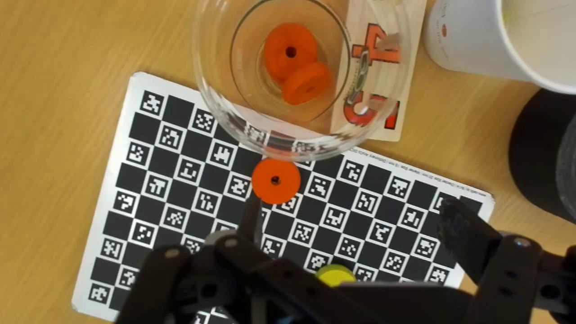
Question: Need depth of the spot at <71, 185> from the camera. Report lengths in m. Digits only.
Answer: 0.265

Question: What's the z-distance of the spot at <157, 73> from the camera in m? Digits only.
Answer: 0.246

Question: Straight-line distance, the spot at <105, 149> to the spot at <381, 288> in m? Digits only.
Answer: 0.241

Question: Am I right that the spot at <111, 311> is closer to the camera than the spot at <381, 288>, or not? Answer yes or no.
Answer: no

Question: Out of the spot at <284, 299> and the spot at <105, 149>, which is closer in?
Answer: spot at <284, 299>

